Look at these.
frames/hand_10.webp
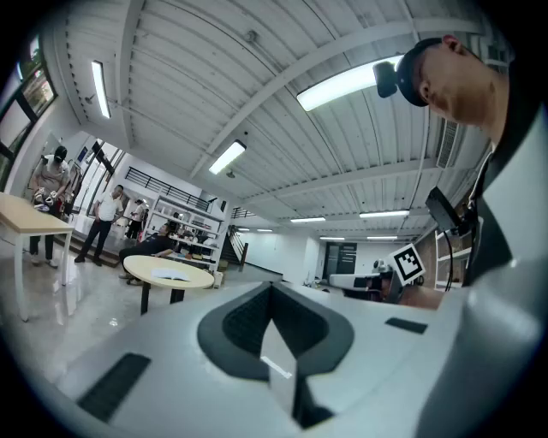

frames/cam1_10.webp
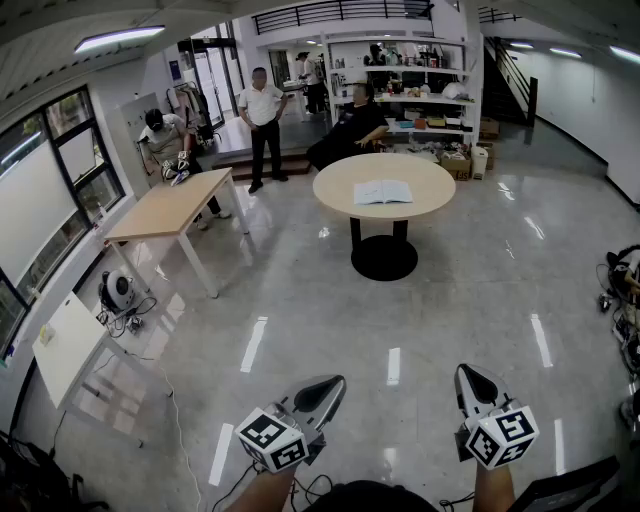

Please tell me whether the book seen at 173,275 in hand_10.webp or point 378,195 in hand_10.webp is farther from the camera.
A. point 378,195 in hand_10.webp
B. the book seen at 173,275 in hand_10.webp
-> A. point 378,195 in hand_10.webp
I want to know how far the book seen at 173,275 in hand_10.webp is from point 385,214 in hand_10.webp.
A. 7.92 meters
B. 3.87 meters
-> B. 3.87 meters
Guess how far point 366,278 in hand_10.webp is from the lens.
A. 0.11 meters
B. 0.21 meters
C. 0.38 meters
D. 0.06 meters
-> B. 0.21 meters
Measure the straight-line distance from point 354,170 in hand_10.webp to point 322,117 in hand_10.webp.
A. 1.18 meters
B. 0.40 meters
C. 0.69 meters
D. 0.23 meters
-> A. 1.18 meters
